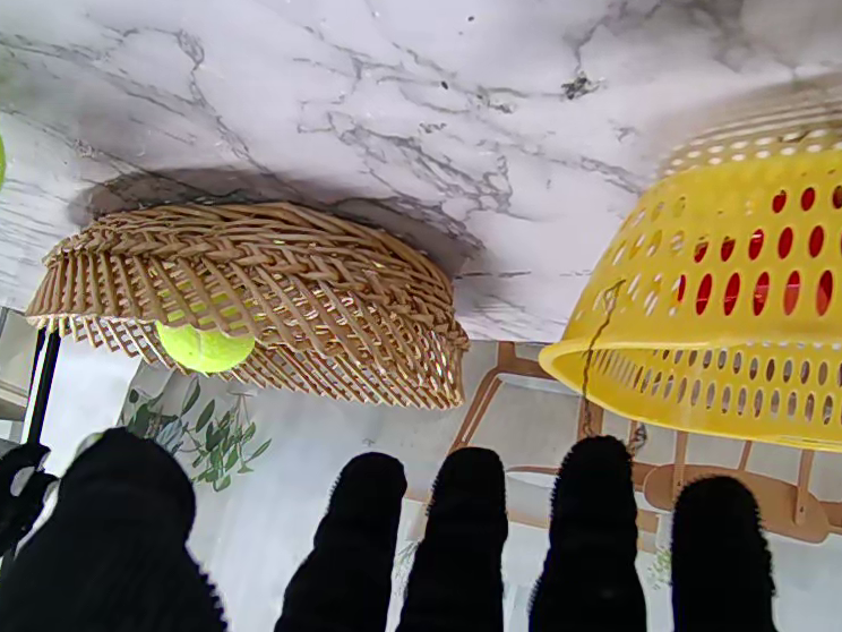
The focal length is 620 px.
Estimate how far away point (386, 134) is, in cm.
22.2
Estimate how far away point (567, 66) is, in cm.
16.8
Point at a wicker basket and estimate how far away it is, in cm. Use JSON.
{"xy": [277, 273], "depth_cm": 27.8}
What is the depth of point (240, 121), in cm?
23.3
